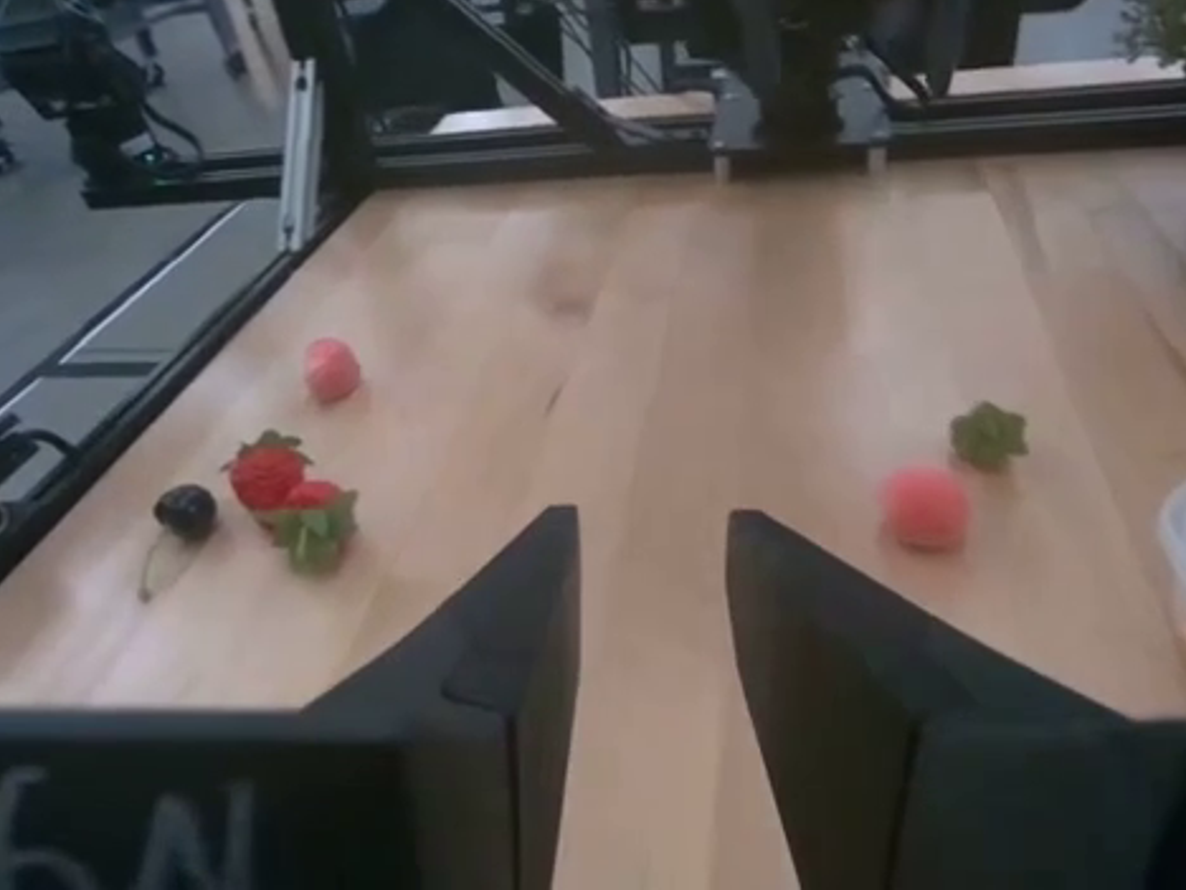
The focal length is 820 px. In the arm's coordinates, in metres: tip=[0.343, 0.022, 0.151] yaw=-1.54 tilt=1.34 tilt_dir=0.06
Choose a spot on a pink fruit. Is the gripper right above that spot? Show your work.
Pink fruit: pixel (333, 366)
Where the gripper would land: below the image
Error right in the image ≈ -0.159 m
Error up in the image ≈ 0.310 m
Image right, in the arm's axes = (cos(yaw), sin(yaw)) = (cos(-1.54), sin(-1.54)) = (0.031, -1.000)
Image up, in the arm's axes = (-sin(yaw), cos(yaw)) = (1.000, 0.031)
Move = error right * image right + error up * image up = -0.159 * (0.031, -1.000) + 0.310 * (1.000, 0.031) = (0.305, 0.169) m
Target = tip + move = (0.343, 0.022) + (0.305, 0.169) = (0.648, 0.191) m
Length of the move = sqrt(0.305^2 + 0.169^2) = 0.349 m
Lined up (within 0.02 m)? 0.349 >= 0.02, so no
